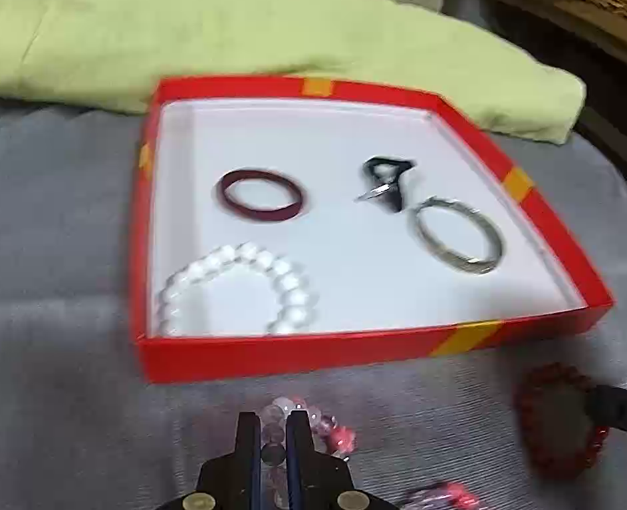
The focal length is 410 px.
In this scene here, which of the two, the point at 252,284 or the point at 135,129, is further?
the point at 135,129

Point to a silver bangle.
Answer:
(457,232)

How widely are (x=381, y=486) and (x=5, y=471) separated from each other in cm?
14.8

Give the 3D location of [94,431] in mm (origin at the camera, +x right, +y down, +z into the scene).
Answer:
(-84, 66, 129)

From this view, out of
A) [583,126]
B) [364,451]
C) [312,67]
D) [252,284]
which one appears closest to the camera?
[364,451]

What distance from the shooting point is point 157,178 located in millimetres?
240

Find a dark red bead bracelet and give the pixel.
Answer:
[560, 428]

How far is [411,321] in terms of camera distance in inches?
7.60

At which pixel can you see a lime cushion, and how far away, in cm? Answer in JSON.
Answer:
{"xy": [134, 35], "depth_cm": 28.1}

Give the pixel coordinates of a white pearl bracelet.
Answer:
(260, 268)

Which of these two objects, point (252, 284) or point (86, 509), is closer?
point (86, 509)

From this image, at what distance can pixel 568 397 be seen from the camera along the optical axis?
181 millimetres

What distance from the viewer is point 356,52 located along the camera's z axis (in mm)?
376

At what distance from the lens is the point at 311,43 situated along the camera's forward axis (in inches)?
13.88

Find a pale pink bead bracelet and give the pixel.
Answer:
(324,431)

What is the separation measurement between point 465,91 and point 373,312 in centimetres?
32.3

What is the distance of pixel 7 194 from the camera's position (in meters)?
0.218

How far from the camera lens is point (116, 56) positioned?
27.8cm

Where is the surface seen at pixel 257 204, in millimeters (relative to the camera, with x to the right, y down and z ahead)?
(-32, -30, 235)

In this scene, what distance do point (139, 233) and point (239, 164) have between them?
0.109m

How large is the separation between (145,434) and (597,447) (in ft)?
0.704

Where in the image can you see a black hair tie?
(390, 182)

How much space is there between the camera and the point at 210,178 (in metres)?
0.248
